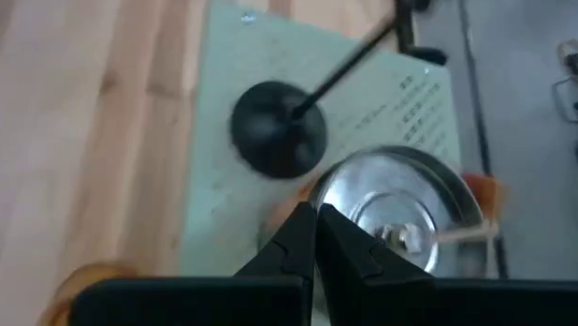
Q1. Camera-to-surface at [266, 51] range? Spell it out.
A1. twenty-two centimetres

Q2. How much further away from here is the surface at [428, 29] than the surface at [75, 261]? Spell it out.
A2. one hundred seventy-two centimetres

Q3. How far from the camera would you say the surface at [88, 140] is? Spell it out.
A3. thirty centimetres

